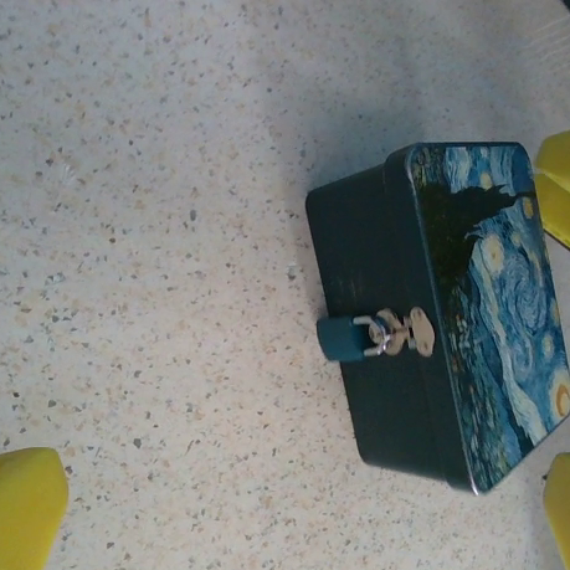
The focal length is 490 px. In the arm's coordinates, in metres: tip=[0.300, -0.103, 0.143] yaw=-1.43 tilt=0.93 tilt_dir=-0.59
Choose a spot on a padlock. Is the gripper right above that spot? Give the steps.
Padlock: pixel (376, 337)
Spot straight below the gripper: (85, 425)
Offset right in the image ≈ 0.124 m
Offset up in the image ≈ 0.040 m
Image right, in the arm's axes = (cos(yaw), sin(yaw)) = (cos(-1.43), sin(-1.43)) = (0.140, -0.990)
Image up, in the arm's axes = (-sin(yaw), cos(yaw)) = (0.990, 0.140)
Move = offset right · image right + offset up · image up = 0.124 · (0.140, -0.990) + 0.040 · (0.990, 0.140) = (0.057, -0.117) m
Goal = tip + move = (0.300, -0.103) + (0.057, -0.117) = (0.357, -0.220) m
Distance to move = √(0.057² + (-0.117)²) = 0.130 m
Lined up (within 0.02 m)? 0.130 ≥ 0.02, so no
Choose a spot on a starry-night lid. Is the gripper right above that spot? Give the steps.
Starry-night lid: pixel (496, 297)
Spot straight below the gripper: (85, 425)
Offset right in the image ≈ 0.181 m
Offset up in the image ≈ 0.062 m
Image right, in the arm's axes = (cos(yaw), sin(yaw)) = (cos(-1.43), sin(-1.43)) = (0.140, -0.990)
Image up, in the arm's axes = (-sin(yaw), cos(yaw)) = (0.990, 0.140)
Move = offset right · image right + offset up · image up = 0.181 · (0.140, -0.990) + 0.062 · (0.990, 0.140) = (0.087, -0.171) m
Goal = tip + move = (0.300, -0.103) + (0.087, -0.171) = (0.387, -0.274) m
Distance to move = √(0.087² + (-0.171)²) = 0.192 m
Lined up (within 0.02 m)? 0.192 ≥ 0.02, so no
